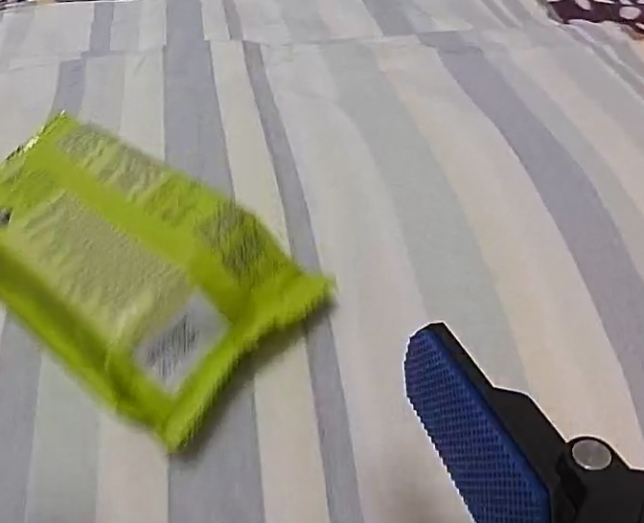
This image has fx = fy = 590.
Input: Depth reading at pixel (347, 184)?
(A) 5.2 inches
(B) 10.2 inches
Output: (B)
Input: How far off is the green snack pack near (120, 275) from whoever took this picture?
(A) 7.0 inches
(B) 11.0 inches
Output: (A)
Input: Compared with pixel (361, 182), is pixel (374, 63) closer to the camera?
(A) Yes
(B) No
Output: (B)
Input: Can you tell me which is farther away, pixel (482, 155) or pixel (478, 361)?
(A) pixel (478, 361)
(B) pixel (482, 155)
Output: (B)
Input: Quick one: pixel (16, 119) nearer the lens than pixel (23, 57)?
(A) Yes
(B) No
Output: (A)
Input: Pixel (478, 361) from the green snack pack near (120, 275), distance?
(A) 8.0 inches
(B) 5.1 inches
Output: (B)
